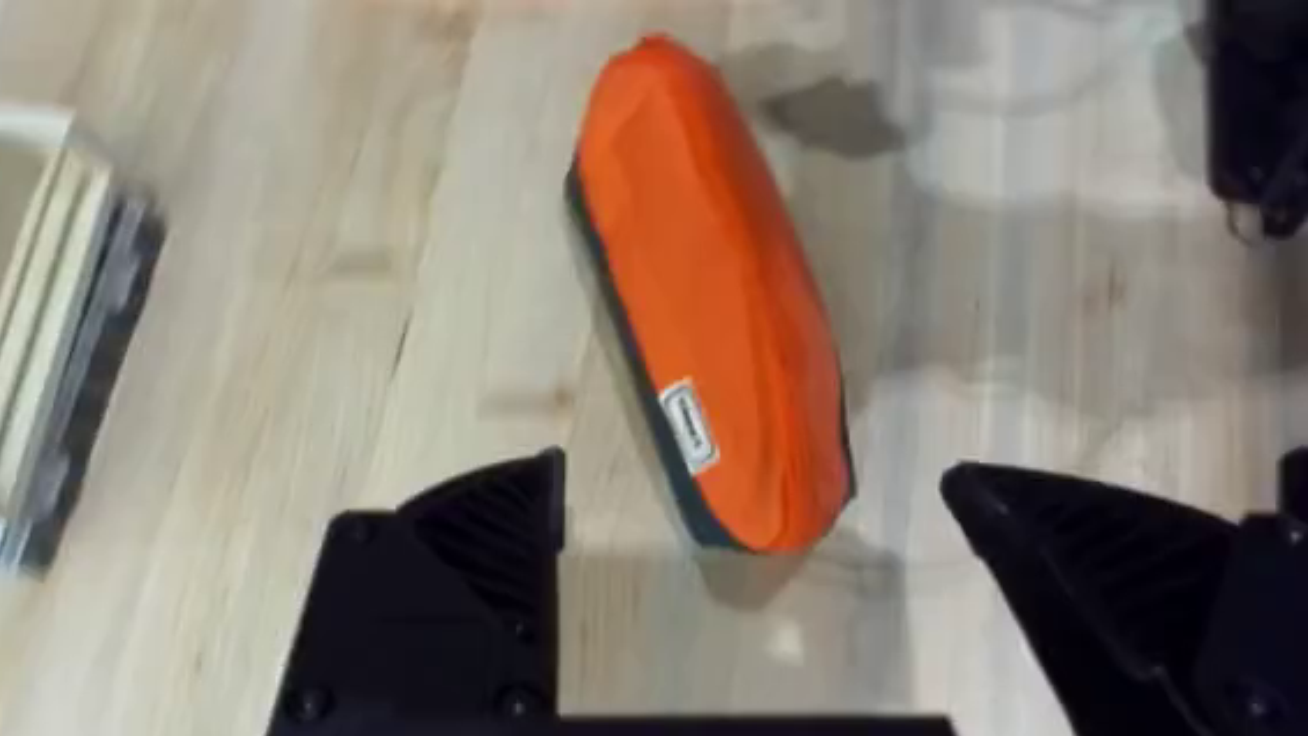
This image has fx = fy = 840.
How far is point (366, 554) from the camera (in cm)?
15.7
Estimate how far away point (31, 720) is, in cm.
37.9
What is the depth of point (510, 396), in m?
0.409
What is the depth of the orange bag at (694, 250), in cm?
35.8
